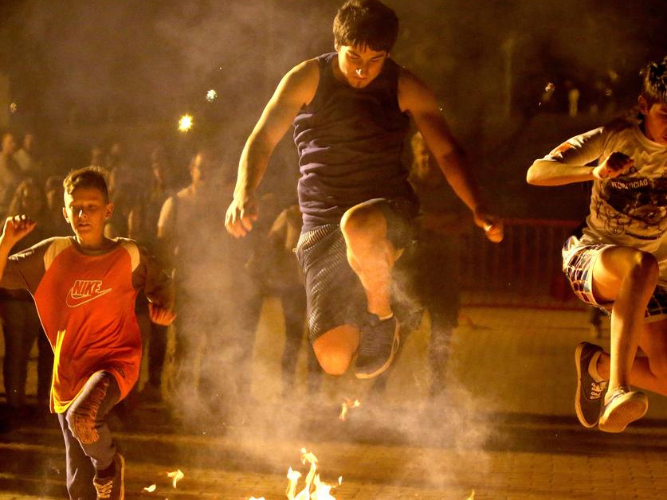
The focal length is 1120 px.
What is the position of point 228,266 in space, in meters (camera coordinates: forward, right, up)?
(8.70, -0.82, -0.13)

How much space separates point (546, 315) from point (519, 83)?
5654 mm

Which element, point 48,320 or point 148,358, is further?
point 148,358

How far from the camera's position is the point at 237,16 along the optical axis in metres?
11.4

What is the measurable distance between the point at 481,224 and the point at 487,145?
15.4 m

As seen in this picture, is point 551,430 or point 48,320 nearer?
point 48,320

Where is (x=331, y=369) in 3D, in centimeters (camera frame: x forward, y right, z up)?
(501, -1, -54)

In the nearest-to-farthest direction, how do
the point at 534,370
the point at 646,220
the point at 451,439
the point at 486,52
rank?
1. the point at 646,220
2. the point at 451,439
3. the point at 534,370
4. the point at 486,52

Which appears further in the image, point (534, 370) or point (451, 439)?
point (534, 370)

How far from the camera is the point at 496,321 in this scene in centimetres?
1449

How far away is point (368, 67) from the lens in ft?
15.4

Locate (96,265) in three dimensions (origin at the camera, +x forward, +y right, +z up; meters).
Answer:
(4.97, -1.05, -0.07)

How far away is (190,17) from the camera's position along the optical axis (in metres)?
11.5

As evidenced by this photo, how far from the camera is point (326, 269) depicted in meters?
5.07

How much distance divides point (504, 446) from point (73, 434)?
166 inches

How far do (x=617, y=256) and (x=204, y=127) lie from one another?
12.1m

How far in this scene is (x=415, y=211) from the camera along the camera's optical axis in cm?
507

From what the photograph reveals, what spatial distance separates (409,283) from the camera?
6.20 meters

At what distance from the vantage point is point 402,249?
16.4ft

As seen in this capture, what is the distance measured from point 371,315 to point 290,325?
155 inches

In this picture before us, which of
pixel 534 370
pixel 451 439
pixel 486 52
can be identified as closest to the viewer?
pixel 451 439

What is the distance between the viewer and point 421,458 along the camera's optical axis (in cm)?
791

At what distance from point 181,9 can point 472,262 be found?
5.86 metres
